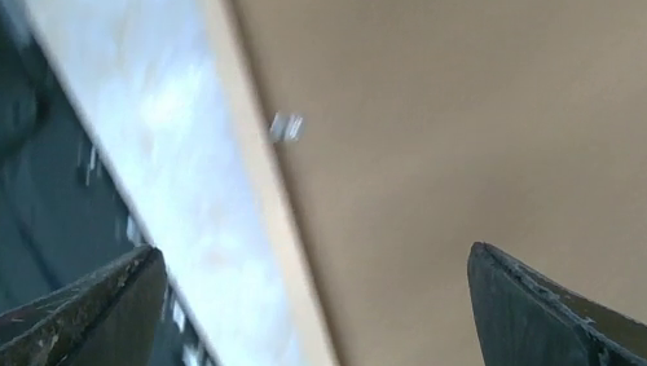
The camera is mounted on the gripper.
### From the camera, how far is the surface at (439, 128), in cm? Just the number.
25.5

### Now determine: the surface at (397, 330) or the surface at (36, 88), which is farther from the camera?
surface at (36, 88)

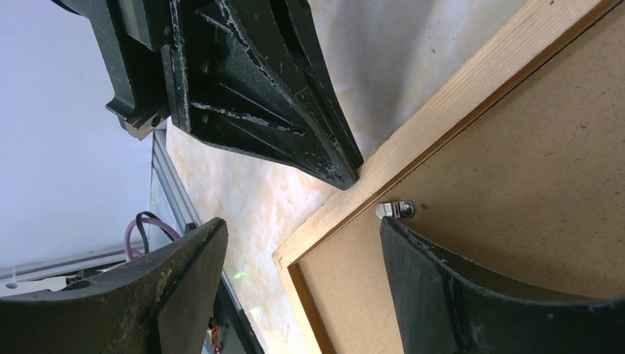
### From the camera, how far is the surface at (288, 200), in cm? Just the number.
23.7

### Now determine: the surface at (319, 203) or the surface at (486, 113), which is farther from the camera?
surface at (319, 203)

